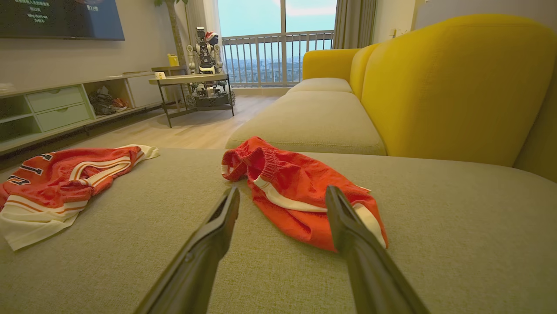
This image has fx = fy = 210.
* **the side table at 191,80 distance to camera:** 2.11m.
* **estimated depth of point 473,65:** 0.48m.
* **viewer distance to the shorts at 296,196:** 0.29m.
